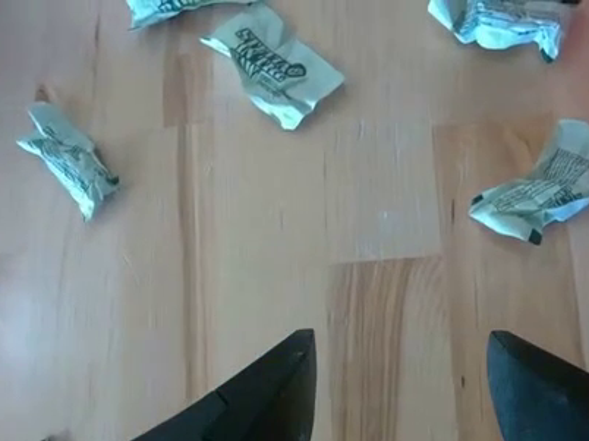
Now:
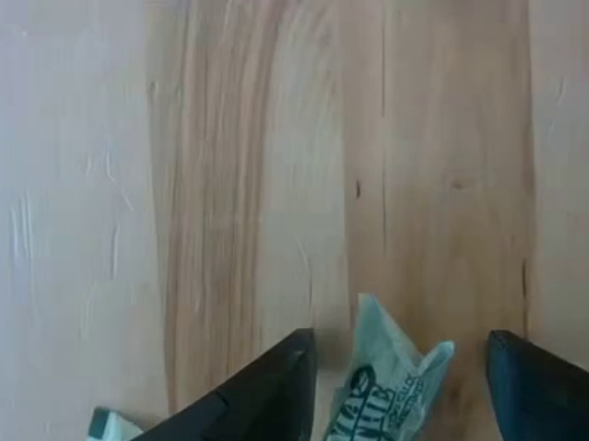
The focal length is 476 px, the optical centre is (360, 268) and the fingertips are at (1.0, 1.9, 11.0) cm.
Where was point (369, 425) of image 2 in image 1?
out of view
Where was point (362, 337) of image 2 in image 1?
out of view
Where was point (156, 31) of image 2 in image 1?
[332, 281]
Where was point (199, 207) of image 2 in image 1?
[359, 390]
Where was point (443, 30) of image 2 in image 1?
[515, 273]
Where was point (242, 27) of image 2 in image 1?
[385, 277]
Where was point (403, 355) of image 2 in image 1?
out of view
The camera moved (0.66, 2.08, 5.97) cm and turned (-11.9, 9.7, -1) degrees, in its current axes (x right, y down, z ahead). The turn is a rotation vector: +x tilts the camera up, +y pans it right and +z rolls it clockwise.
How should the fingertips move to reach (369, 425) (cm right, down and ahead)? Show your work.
Match in image 1: out of view, so can't triangulate
Estimated depth ≈ 9.9 cm
Right of the camera = (x − centre x) × depth ÷ focal length = (369 − 360) × 9.9 ÷ 476 = 0.2 cm
Down from the camera = (y − centre y) × depth ÷ focal length = (425 − 268) × 9.9 ÷ 476 = 3.3 cm
Offset = (right, down, depth) − fingertips = (0.2, 3.3, 9.9) − (1.0, 1.9, 11.0) = (-0.8, 1.4, -1.1) cm
Between the fingers? yes
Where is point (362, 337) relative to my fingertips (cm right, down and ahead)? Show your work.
Match in image 1: out of view, so can't triangulate
Estimated depth ≈ 10.3 cm
Right of the camera = (x − centre x) × depth ÷ focal length = (362 − 360) × 10.3 ÷ 476 = 0.0 cm
Down from the camera = (y − centre y) × depth ÷ focal length = (337 − 268) × 10.3 ÷ 476 = 1.5 cm
Offset = (right, down, depth) − fingertips = (0.0, 1.5, 10.3) − (1.0, 1.9, 11.0) = (-1.0, -0.4, -0.7) cm
Between the fingers? yes
